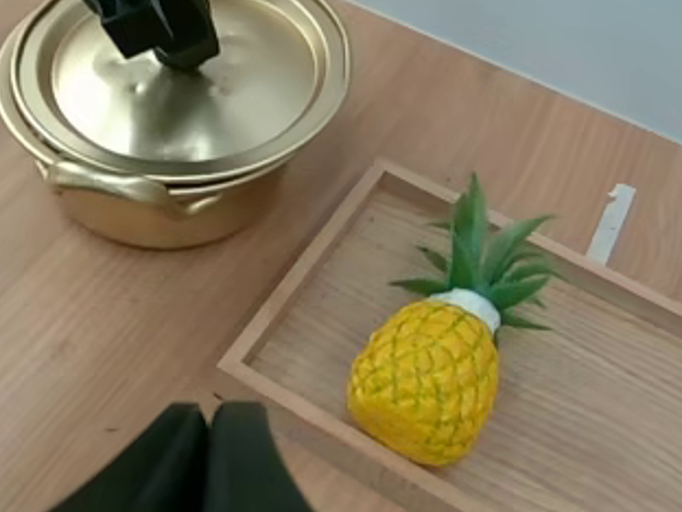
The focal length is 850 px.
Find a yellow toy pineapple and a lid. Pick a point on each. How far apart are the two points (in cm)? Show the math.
Yellow toy pineapple: pixel (422, 388), depth ≈ 33.4 cm
Lid: pixel (228, 119), depth ≈ 40.8 cm
Gap across the image ≈ 14.0 cm
Depth gap = 40.8 - 33.4 = 7.4 cm
Straight-line distance = √(gap across the image² + depth gap²) = √(14.0² + 7.4²) = 15.8 cm
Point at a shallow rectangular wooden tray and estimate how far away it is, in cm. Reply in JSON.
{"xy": [650, 473], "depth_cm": 38.1}
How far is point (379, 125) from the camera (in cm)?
52.3
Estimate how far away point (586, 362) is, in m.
0.42
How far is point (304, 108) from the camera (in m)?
0.42
